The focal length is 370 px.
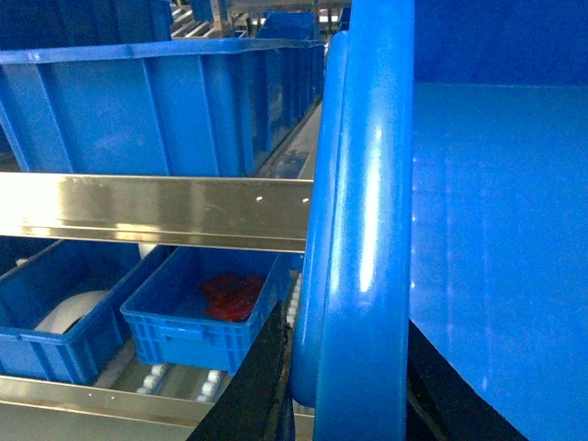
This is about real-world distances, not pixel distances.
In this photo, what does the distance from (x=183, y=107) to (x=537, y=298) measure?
0.384m

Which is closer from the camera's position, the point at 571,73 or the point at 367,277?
the point at 367,277

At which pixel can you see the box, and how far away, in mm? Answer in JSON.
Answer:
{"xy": [367, 231], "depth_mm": 76}

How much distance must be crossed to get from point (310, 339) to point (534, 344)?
0.633 ft

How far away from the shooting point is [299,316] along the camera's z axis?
0.270ft

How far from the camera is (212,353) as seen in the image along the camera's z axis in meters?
0.836

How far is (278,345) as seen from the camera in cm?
8.5

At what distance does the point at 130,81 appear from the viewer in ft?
1.358

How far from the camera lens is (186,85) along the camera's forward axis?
40.5 centimetres

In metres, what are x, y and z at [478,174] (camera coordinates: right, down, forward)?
(0.116, -0.036, 0.246)

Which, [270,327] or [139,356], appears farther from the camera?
[139,356]

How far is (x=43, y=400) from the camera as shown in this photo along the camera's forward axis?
34.02 inches

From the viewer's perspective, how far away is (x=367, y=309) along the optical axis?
7.0 centimetres

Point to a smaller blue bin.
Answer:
[198, 312]

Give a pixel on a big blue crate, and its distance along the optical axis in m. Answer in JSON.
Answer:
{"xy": [156, 111], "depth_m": 0.422}

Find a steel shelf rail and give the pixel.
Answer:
(156,211)

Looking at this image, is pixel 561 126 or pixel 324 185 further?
pixel 561 126

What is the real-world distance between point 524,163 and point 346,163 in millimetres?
215

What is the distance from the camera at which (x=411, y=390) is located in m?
0.073

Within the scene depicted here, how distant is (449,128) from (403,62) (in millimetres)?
191

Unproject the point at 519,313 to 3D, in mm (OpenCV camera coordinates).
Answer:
(128, 51, 219)
